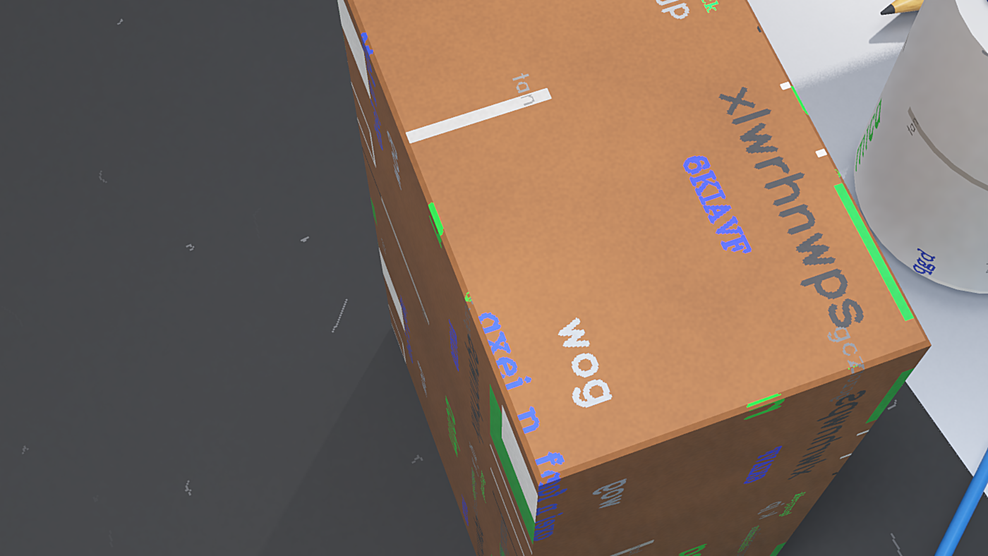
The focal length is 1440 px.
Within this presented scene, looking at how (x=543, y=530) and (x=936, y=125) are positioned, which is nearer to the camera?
(x=543, y=530)

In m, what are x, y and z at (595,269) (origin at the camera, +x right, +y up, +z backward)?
(0.015, 0.001, -0.219)

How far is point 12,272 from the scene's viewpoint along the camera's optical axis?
1.311 feet

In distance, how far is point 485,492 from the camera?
28.6 cm

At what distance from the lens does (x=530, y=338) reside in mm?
215

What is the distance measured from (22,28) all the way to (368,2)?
0.23 metres

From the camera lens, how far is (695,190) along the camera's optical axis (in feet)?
0.74

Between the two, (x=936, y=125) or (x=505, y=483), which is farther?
(x=936, y=125)

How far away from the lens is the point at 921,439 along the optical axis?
379 mm

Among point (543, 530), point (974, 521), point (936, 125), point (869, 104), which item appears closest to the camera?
point (543, 530)

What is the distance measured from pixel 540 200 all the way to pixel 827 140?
214 millimetres

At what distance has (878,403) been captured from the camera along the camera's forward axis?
23.6 centimetres

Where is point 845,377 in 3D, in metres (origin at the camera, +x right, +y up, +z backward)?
(0.052, -0.015, -0.214)

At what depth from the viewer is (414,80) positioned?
234 mm

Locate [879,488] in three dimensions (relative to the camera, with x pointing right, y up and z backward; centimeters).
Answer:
(10.0, -5.5, -37.4)

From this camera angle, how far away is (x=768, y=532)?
304mm

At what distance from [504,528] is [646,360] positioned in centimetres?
7.3

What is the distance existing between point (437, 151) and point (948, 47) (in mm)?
151

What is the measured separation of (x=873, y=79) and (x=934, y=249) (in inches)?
2.74

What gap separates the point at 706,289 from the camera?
0.22 m

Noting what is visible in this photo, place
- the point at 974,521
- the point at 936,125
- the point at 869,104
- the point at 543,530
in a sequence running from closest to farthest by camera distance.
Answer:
the point at 543,530
the point at 936,125
the point at 974,521
the point at 869,104

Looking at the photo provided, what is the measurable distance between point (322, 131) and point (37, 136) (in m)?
0.08
